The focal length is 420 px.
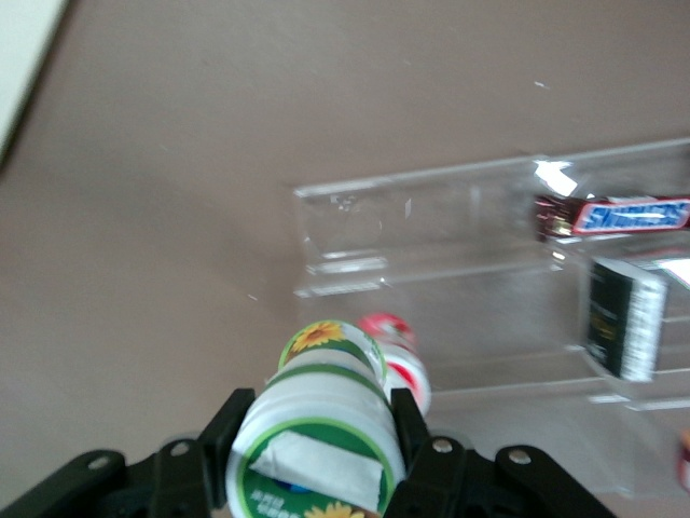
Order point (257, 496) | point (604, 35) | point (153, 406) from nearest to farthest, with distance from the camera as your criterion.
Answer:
point (257, 496)
point (604, 35)
point (153, 406)

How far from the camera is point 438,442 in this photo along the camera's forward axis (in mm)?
105

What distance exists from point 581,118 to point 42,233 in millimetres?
557

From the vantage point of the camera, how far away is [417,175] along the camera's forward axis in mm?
403

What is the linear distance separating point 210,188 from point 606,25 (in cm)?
39.7

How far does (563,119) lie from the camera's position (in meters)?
0.384

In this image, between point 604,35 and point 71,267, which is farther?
point 71,267

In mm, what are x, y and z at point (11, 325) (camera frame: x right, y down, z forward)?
(-383, 74, 465)

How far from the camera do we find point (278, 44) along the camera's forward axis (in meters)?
0.387

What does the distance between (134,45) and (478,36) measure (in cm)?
32.5

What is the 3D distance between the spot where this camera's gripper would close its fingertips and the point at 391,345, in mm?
124

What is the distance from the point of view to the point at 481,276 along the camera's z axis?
41.7cm

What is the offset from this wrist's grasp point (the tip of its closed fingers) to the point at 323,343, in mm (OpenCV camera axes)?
(-1, -18, 19)

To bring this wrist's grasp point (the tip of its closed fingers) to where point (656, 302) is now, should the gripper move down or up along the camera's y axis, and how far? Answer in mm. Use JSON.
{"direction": "up", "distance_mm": 25}

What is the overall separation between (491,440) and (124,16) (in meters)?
0.567

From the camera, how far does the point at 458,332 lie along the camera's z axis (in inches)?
16.95

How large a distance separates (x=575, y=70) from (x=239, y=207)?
13.45 inches

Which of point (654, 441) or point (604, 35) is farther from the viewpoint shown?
point (654, 441)

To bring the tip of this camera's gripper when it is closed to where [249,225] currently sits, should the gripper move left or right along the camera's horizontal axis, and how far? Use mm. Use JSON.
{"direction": "left", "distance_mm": 93}

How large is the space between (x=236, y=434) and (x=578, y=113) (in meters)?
0.403

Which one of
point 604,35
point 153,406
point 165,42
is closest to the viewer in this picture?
point 604,35

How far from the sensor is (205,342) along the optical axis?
454 millimetres

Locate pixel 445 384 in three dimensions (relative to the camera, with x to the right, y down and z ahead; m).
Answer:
(0.102, 0.133, 0.442)

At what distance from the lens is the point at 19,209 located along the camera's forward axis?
43.7cm

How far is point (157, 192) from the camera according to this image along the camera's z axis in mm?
423

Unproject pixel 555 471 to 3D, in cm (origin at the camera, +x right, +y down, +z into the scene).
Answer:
(4.7, 4.8, 9.4)

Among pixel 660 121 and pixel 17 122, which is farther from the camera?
pixel 17 122
